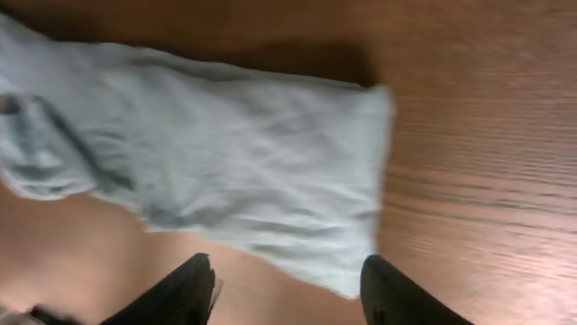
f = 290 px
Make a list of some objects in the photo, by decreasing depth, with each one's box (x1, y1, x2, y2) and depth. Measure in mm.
1. gray cloth: [0, 94, 96, 200]; 310 mm
2. gray cloth: [0, 17, 392, 297]; 200 mm

